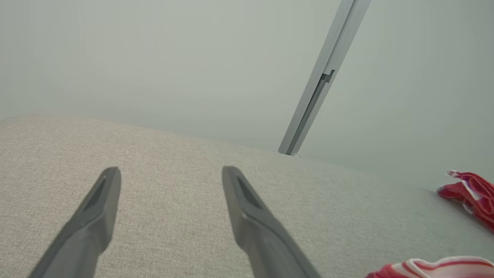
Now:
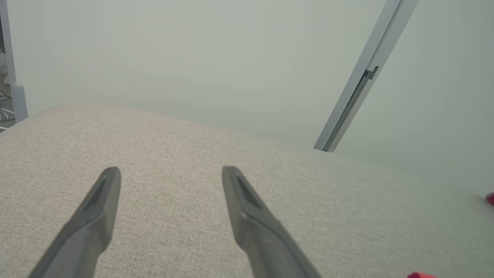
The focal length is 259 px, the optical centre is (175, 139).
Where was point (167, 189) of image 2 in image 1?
[122, 205]
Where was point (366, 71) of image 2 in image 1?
[323, 75]
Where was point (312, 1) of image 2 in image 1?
[270, 9]
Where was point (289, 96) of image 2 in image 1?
[253, 100]
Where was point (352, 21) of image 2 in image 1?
[308, 27]
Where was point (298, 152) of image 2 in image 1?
[259, 157]
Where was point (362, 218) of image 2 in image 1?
[319, 222]
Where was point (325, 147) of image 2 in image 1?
[289, 151]
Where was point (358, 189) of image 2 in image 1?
[316, 191]
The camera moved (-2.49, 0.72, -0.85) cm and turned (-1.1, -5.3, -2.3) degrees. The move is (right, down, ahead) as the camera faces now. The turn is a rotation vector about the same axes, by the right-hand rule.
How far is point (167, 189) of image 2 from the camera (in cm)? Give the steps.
Same point in image 1: (122, 205)
Lens distortion: small
With the camera's turn undone = (122, 205) rotated by (1.1, 5.3, 2.3) degrees = (144, 197)
Disparity in x = 144 − 167 = -23 px
Pixels from centre = 144 − 175 = -31 px
Depth = (focal length × move right − pixels from centre × move ahead) ÷ disparity = (259 × (-2.49) − (-31) × (-0.85)) ÷ (-23) = (-644.91 − 26.35) ÷ (-23) = -671.26 ÷ (-23) = 29.2 cm
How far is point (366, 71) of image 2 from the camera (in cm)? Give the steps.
Same point in image 1: (323, 75)
Lens distortion: small
With the camera's turn undone = (323, 75) rotated by (1.1, 5.3, 2.3) degrees = (360, 73)
Disparity in x = 360 − 366 = -6 px, too small to triangulate
Estimated depth ≈ 65.5 cm
